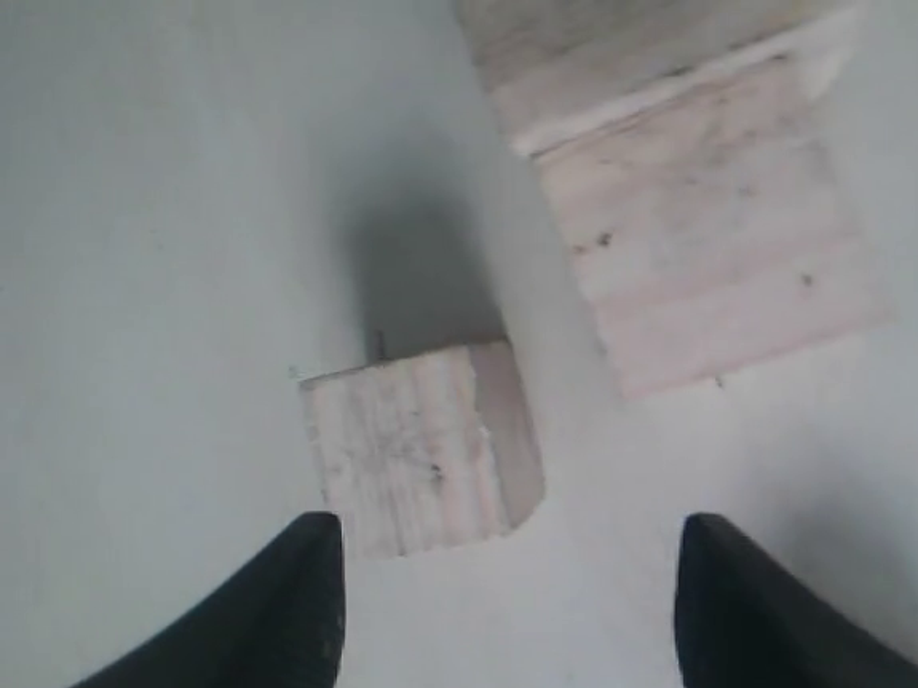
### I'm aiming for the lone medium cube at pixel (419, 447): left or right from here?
That's left.

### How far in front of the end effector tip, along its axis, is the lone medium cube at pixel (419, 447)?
Looks like 3.1 in.

